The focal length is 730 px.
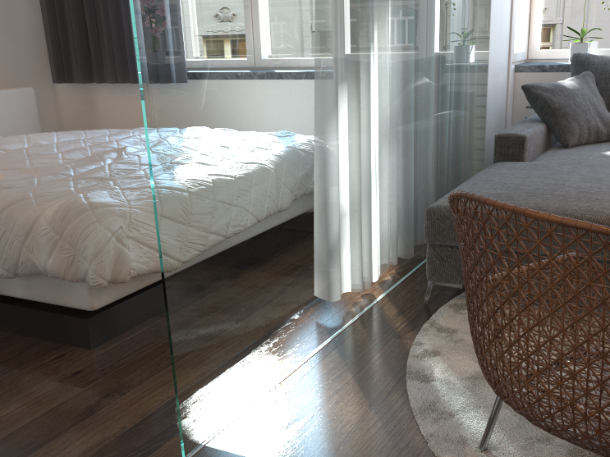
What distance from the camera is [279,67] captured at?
6.98ft

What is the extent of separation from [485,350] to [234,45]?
996 mm

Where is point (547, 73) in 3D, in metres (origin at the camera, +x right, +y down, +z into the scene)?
(1.49, -0.95, 4.54)

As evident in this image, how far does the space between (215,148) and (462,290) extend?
1.52 metres

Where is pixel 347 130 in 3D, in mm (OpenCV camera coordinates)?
(149, -340, 2561)

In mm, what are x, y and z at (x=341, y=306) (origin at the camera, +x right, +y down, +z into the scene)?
(132, 286, 2643)

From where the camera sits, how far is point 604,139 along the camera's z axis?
12.6 feet

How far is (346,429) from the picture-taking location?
1.98m

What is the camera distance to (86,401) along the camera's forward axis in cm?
221

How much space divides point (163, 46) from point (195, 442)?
1.00 m

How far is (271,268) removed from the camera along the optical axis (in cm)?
218

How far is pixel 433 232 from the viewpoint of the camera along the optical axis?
2782 mm

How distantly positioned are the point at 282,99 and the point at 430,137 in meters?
1.35

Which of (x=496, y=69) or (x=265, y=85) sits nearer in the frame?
(x=265, y=85)

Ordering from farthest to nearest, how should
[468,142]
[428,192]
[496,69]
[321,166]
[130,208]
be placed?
[496,69] → [468,142] → [428,192] → [130,208] → [321,166]

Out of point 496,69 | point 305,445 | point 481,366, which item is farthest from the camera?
point 496,69

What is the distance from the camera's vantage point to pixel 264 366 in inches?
86.2

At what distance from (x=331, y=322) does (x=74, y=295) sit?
0.90m

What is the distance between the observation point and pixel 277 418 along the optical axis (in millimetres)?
2054

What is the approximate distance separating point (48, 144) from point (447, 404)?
241 cm

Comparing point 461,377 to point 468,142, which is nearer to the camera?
point 461,377

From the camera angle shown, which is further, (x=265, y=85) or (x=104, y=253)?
(x=104, y=253)

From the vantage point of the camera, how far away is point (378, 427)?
1.98 m
